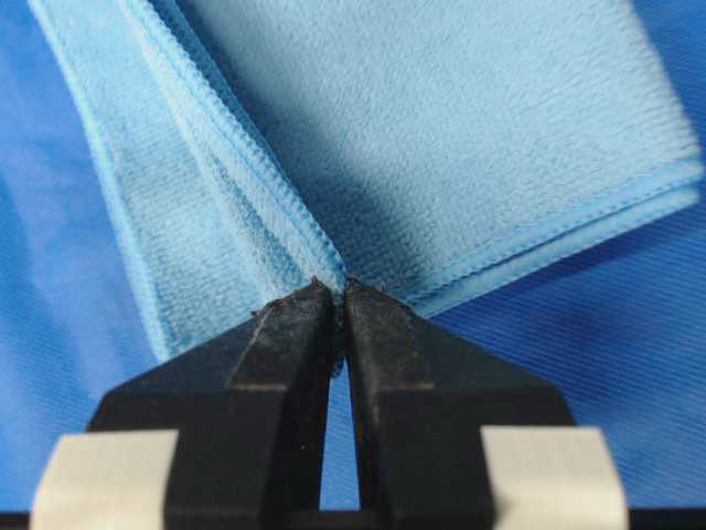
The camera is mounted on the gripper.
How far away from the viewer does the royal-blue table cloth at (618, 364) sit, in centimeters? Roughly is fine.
It's roughly 17 centimeters from the lens.
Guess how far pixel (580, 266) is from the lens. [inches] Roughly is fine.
7 inches or so.
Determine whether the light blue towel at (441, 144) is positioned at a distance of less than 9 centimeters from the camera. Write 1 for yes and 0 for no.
0
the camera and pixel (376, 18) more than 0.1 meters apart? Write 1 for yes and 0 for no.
1
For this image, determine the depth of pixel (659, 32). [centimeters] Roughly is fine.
Estimated at 17 centimeters.
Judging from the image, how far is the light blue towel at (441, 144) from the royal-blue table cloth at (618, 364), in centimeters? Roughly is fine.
I'd say 7 centimeters.
